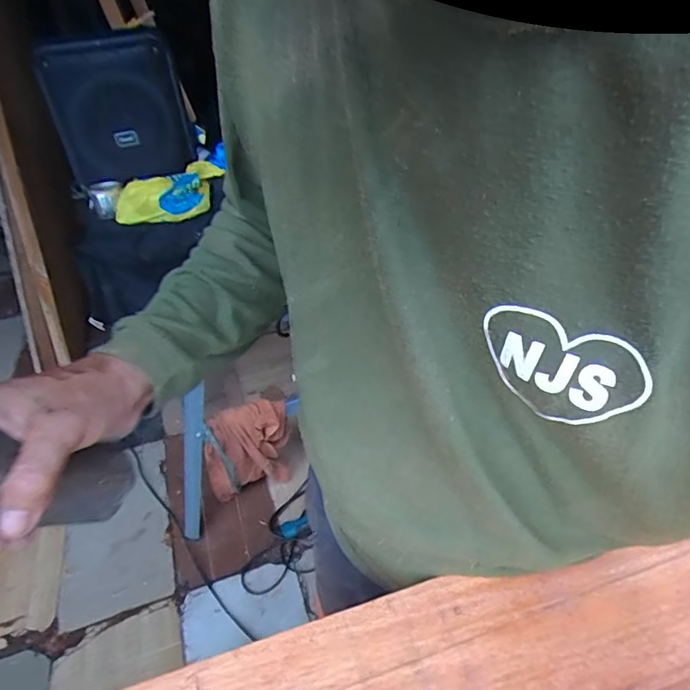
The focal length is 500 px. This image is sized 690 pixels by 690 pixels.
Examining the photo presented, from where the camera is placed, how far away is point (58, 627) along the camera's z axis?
50.73 inches

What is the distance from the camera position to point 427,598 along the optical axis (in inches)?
13.89

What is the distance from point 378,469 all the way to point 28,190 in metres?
1.676

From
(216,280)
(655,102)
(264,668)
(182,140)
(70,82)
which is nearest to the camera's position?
(655,102)

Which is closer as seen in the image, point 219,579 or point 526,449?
point 526,449

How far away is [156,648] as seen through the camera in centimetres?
122.5

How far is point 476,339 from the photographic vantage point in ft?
0.820

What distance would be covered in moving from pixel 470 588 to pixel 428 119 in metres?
0.311

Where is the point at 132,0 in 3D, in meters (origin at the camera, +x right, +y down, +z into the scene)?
(-0.599, -0.969, 1.422)

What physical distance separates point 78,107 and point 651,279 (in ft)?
3.763

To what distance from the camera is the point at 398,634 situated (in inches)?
13.25

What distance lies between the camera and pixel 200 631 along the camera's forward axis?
1249 mm

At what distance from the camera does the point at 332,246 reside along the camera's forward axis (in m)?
0.277

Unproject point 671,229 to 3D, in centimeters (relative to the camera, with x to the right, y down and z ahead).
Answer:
(10.9, -3.8, 16.8)

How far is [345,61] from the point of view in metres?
0.213

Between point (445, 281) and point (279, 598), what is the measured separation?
4.203 feet

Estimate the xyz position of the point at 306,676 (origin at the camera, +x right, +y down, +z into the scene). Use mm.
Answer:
(-24, 210, 320)

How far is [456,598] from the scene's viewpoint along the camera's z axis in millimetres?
353

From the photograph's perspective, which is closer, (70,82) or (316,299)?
(316,299)

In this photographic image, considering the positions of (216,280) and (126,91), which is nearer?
(216,280)

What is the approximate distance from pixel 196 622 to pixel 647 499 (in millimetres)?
1302

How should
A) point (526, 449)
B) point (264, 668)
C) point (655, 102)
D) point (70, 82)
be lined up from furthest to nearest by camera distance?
point (70, 82)
point (264, 668)
point (526, 449)
point (655, 102)

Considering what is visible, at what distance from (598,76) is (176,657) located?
1429 millimetres
